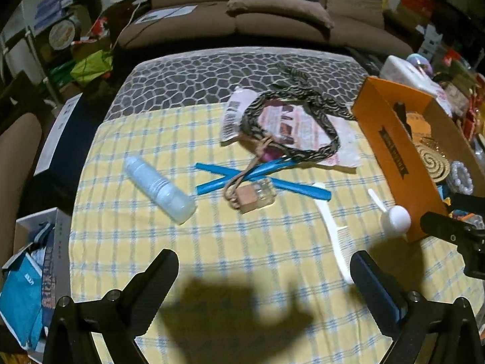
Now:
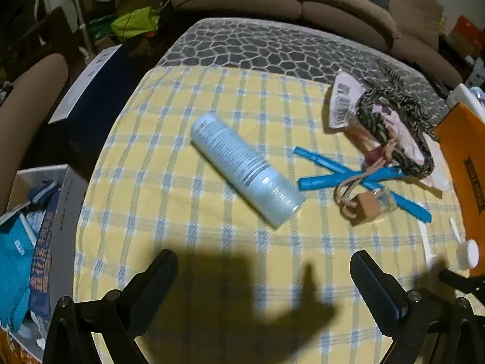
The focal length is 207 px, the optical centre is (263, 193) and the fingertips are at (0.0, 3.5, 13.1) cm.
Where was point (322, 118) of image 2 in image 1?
[221, 134]
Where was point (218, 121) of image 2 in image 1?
[138, 160]
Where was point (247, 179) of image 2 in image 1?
[155, 195]
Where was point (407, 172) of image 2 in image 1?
[295, 159]
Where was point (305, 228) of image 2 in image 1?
[202, 221]
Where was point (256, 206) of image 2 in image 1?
[167, 211]
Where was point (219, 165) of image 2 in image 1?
[142, 189]
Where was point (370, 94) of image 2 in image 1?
[256, 103]
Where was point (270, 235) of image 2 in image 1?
[177, 228]
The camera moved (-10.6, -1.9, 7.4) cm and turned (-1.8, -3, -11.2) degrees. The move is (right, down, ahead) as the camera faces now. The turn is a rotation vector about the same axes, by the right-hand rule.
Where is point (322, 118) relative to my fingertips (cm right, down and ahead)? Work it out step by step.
In image 1: (221, 134)
Lens distortion: too large to triangulate
Depth ≈ 24.3 cm
Right of the camera ≈ 7.5 cm
Down from the camera ≈ -9.5 cm
Offset = (right, down, depth) − fingertips = (7.5, -9.5, 24.3) − (0.0, 3.5, 13.1) = (7.5, -13.0, 11.2) cm
Between the fingers? no
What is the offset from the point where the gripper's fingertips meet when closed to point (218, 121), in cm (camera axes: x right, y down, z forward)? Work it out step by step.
In image 1: (138, 160)
Lens distortion: too large to triangulate
Depth ≈ 17.7 cm
Right of the camera ≈ -4.1 cm
Down from the camera ≈ -6.5 cm
Offset = (right, down, depth) − fingertips = (-4.1, -6.5, 17.7) − (0.0, 3.5, 13.1) = (-4.1, -10.0, 4.6) cm
Between the fingers? no
